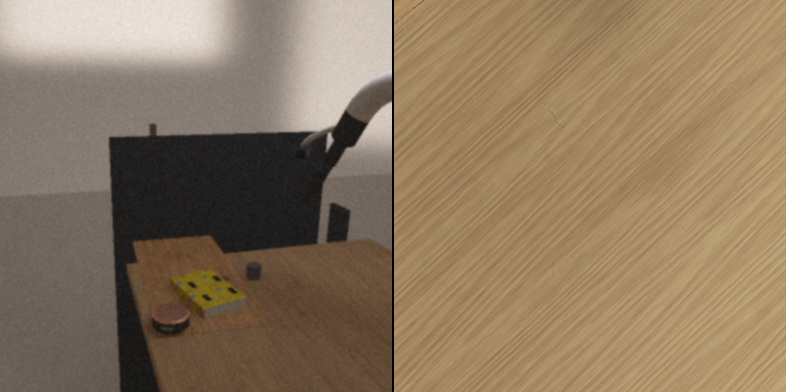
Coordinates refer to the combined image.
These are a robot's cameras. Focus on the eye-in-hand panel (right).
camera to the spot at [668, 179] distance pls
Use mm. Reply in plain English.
The camera sees the spot at [668, 179] at a depth of 356 mm.

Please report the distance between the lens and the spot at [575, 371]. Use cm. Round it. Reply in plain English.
Measured from the camera, the spot at [575, 371] is 36 cm away.

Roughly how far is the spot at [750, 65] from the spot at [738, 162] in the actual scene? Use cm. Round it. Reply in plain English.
The spot at [750, 65] and the spot at [738, 162] are 6 cm apart.

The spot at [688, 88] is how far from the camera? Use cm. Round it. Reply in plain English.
The camera sees the spot at [688, 88] at a depth of 35 cm.

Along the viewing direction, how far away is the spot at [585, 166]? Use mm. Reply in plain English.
The distance between the lens and the spot at [585, 166] is 355 mm.

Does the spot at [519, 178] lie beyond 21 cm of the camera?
yes

